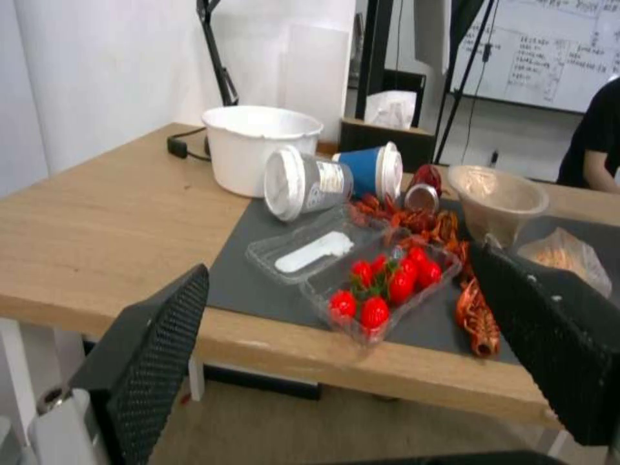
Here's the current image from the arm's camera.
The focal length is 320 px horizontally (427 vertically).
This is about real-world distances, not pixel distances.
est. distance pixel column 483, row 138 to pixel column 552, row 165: 0.67 m.
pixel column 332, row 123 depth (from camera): 0.82 m.
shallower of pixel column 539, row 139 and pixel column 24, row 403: Pixel column 24, row 403.
